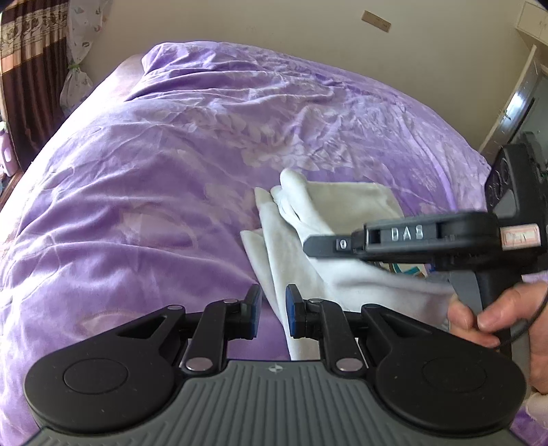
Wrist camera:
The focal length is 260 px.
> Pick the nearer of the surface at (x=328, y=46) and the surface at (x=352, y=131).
the surface at (x=352, y=131)
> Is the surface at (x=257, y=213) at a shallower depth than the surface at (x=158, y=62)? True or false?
True.
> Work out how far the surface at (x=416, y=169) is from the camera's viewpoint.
Its depth is about 0.552 m.
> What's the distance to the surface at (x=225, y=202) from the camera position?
Maybe 0.294 m.
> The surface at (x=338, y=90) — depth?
Maybe 0.812 m.
